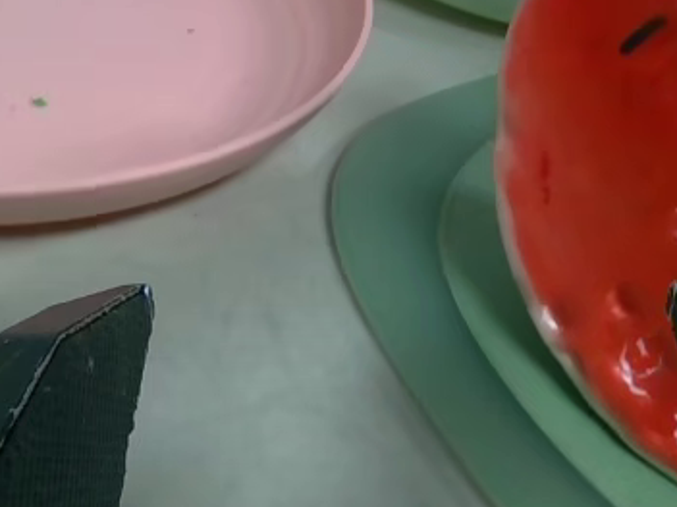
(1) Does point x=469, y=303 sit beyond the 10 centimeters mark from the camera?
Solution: Yes.
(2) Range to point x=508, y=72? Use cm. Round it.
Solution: 15 centimeters.
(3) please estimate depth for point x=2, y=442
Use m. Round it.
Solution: 0.06 meters.
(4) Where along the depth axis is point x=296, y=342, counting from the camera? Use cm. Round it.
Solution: 16 centimeters.
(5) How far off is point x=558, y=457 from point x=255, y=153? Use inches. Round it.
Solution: 4 inches.
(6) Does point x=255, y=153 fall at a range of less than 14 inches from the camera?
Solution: Yes.
